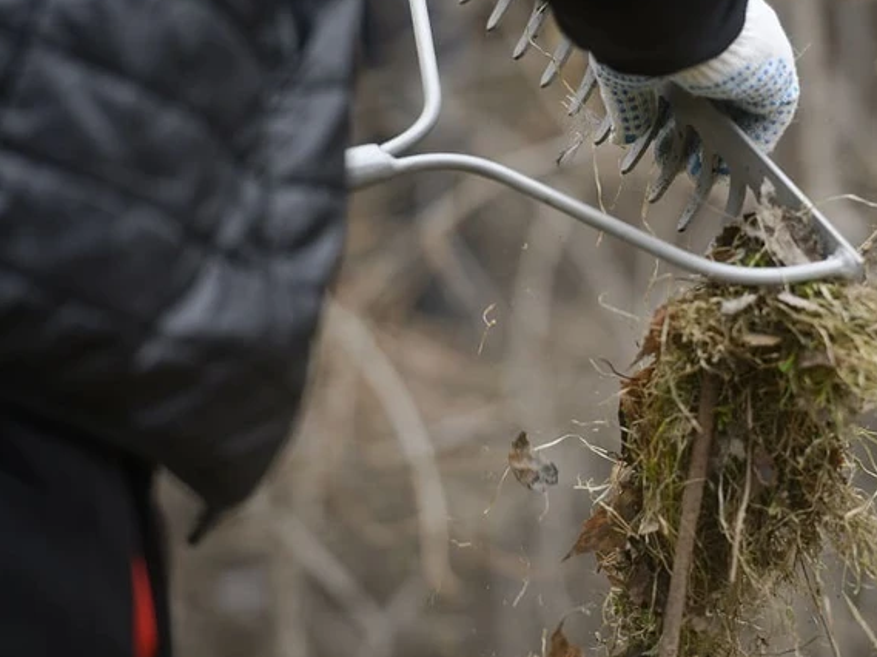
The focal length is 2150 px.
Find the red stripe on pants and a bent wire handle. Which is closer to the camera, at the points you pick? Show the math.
Red stripe on pants: at (144, 622), depth ≈ 102.4 cm
Bent wire handle: at (554, 198), depth ≈ 126.0 cm
Comparison: 102.4 < 126.0
Closer to the camera: red stripe on pants
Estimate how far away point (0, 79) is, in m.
0.958
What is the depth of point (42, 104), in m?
0.963
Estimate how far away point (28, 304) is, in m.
0.958
